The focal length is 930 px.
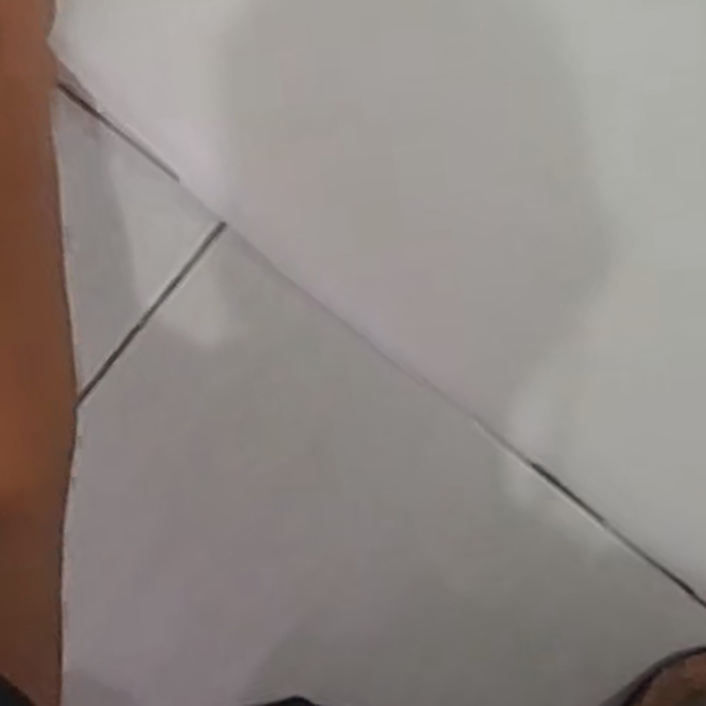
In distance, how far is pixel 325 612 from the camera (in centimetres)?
54.7

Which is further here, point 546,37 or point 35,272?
point 546,37

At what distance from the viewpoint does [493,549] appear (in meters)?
0.544

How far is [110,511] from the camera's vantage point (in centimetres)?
55.0

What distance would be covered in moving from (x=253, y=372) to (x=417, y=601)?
0.166 m

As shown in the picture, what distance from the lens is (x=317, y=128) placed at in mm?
536

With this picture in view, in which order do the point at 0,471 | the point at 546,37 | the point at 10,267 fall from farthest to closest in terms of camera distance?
1. the point at 546,37
2. the point at 10,267
3. the point at 0,471

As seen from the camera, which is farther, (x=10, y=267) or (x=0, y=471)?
(x=10, y=267)

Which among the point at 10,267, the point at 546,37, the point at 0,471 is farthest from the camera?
the point at 546,37

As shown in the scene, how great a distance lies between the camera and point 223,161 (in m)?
0.537

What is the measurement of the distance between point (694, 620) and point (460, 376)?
21.7 cm

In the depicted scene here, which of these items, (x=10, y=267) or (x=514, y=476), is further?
(x=514, y=476)

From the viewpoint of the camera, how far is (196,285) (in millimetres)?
545

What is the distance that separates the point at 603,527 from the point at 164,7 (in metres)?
0.393

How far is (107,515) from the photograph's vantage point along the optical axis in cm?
54.9

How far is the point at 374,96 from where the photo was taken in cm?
53.0

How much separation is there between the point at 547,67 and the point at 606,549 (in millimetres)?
285

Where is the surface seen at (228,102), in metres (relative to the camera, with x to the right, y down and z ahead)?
(-0.068, -0.140, 0.534)

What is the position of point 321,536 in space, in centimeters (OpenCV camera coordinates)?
(-1.8, 10.8, 54.7)

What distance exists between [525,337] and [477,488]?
94 millimetres

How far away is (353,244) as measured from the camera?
0.543 m

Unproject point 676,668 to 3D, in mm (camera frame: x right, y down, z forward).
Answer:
(196, 191, 541)

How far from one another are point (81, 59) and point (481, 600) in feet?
1.236
